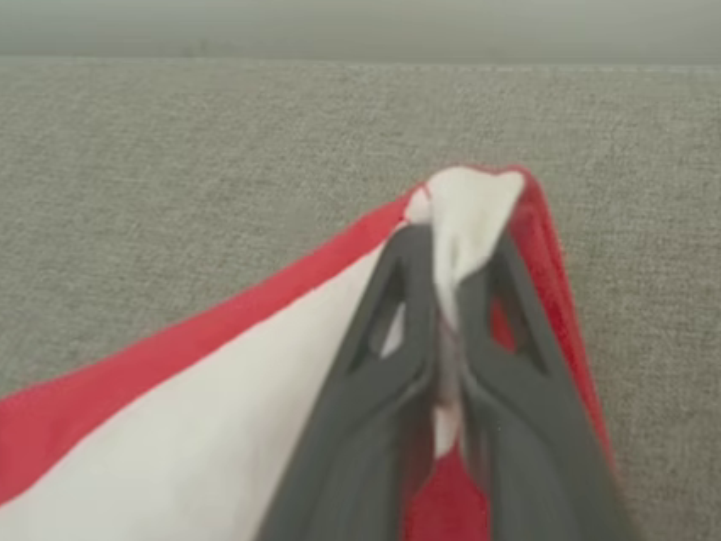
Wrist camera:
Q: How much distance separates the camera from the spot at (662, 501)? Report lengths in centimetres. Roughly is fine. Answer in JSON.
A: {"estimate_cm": 13}
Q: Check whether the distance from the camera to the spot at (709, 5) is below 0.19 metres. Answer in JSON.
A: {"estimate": false}
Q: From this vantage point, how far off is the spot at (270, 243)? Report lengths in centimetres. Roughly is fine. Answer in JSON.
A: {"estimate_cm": 19}
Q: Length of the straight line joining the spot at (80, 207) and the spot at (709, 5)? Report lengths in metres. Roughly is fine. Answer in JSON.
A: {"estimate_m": 0.26}
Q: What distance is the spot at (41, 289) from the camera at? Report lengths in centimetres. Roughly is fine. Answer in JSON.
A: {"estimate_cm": 21}
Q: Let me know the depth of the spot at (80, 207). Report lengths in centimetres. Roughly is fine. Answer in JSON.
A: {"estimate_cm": 22}
